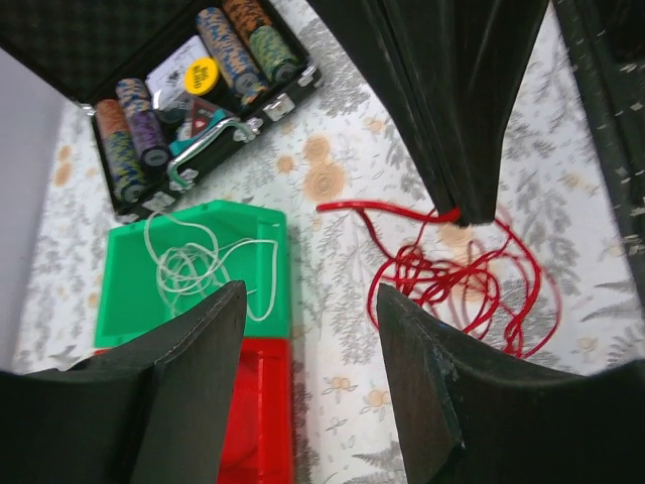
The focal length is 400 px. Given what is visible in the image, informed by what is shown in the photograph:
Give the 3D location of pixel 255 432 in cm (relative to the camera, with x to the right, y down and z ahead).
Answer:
(-5.4, 17.1, 36.0)

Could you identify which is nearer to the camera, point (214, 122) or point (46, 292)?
point (214, 122)

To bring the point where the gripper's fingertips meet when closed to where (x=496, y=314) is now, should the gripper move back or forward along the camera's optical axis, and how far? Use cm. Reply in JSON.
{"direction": "forward", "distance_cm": 16.0}

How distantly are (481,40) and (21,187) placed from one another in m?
0.693

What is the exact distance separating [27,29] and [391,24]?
0.572m

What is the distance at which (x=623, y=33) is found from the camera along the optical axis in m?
0.328

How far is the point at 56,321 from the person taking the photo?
521 mm

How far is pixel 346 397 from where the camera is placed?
1.113 feet

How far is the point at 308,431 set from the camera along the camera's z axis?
344 mm

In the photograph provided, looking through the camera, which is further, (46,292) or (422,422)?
(46,292)

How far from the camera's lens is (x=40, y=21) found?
479 millimetres

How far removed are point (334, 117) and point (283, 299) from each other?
0.676ft

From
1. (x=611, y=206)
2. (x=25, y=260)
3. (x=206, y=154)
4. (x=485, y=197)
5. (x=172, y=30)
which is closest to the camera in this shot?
(x=485, y=197)

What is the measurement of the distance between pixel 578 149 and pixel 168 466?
0.364 m

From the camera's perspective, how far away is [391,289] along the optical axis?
0.435ft

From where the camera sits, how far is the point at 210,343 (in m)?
0.099

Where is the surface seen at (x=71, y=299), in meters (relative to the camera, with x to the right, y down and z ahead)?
(-0.323, 0.072, 0.520)

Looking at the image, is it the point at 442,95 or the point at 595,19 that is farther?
the point at 595,19

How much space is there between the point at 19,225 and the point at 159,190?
28.9 centimetres

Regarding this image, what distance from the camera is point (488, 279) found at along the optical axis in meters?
0.319

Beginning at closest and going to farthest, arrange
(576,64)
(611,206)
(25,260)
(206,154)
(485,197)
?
(485,197) < (611,206) < (576,64) < (206,154) < (25,260)

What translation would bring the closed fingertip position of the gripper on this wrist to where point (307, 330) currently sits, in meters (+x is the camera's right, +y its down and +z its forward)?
(-0.005, 0.061, 0.222)

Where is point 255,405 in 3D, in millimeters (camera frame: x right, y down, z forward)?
(-55, 149, 367)

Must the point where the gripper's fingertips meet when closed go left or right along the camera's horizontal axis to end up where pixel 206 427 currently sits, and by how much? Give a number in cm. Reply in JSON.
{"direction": "left", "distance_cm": 2.5}

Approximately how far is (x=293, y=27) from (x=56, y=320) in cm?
48.9

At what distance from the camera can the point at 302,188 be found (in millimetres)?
418

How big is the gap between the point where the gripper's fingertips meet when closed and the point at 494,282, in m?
0.222
